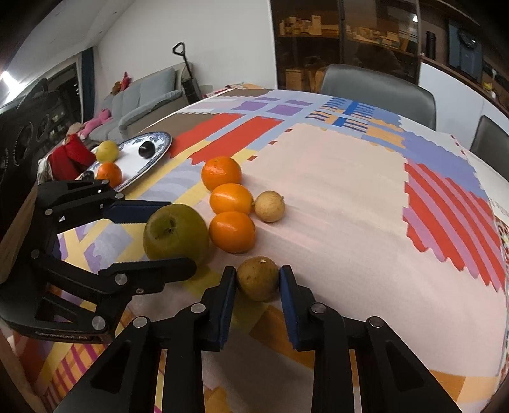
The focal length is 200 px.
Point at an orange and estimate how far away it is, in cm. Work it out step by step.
Position in the image: (232, 231)
Edges: (232, 211), (232, 253)
Span in the image = 253 - 211 = 42 px
Actual span ≈ 3.0 cm
Distance = focal length · actual span / span in the image = 200 · 3.0 / 42 = 14.3 cm
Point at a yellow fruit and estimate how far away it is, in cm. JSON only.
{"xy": [107, 152], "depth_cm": 27.1}
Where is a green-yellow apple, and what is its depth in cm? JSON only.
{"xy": [175, 231], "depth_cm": 11.6}
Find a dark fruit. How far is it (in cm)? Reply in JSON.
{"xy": [147, 148], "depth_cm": 26.4}
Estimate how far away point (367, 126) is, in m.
0.30
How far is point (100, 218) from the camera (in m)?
0.11
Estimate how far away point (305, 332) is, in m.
0.07
